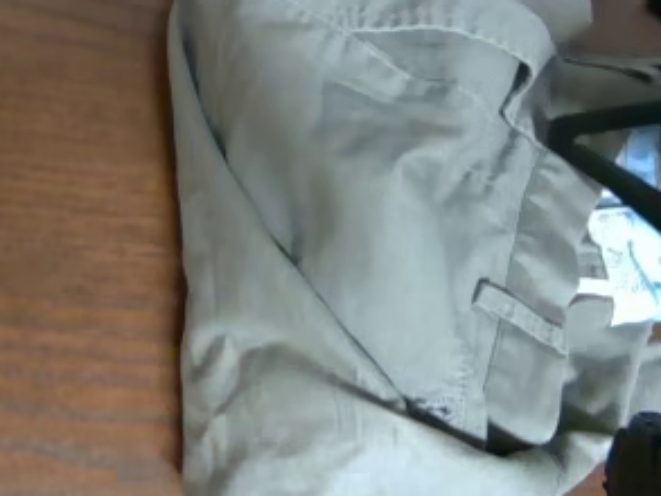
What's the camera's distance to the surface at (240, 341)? 0.310m.
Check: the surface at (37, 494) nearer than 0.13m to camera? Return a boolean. False
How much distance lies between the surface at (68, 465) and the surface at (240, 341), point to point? 0.085m.
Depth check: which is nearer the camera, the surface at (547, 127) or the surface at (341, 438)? The surface at (341, 438).
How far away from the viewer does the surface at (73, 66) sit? 0.324m.
